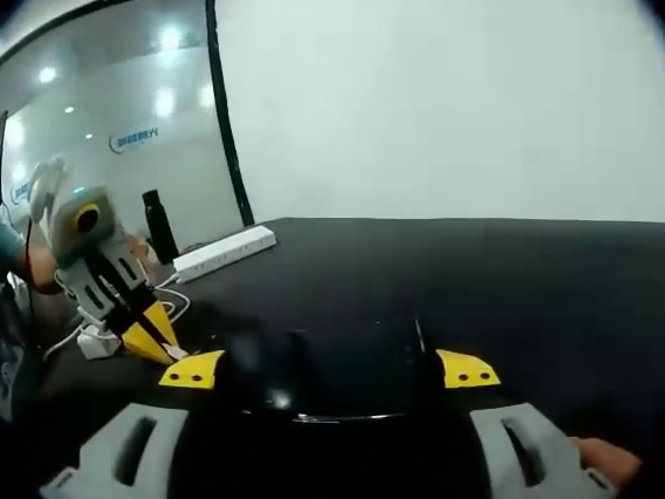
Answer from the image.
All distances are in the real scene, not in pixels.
Query: How far do you reckon point (x=256, y=303) is from point (x=378, y=417)? A rough figure will do.
Result: Approximately 0.20 m.
Query: distance between point (x=536, y=243) and point (x=260, y=91)? A rough figure will do.
Result: Approximately 0.85 m.
Query: Point (x=536, y=243) closer than point (x=223, y=251)?
Result: Yes.
Query: Report the depth value at point (x=486, y=292). A rough figure will do.
Result: Approximately 0.16 m.
